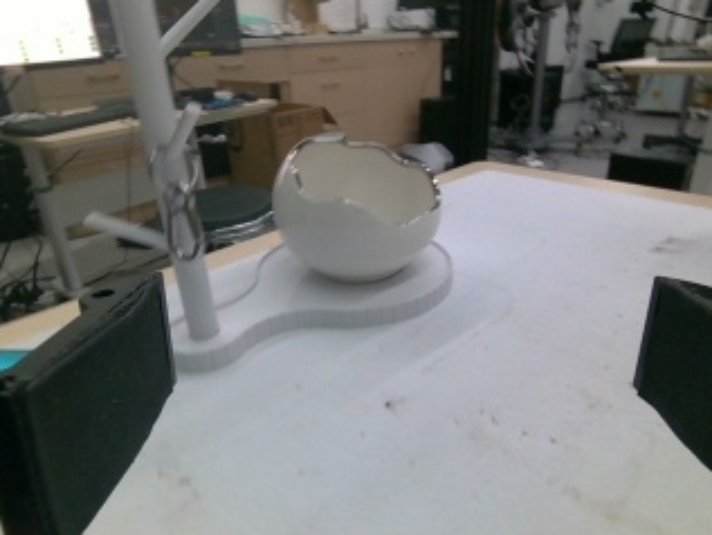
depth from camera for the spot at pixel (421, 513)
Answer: 0.22 metres
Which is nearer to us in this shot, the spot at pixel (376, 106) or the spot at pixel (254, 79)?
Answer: the spot at pixel (254, 79)
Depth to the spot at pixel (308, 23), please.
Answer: 2.63 metres
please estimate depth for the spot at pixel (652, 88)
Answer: 4.15 metres
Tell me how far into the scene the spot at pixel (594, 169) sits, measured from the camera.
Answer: 3.14 metres
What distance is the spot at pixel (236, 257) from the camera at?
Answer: 0.51 metres
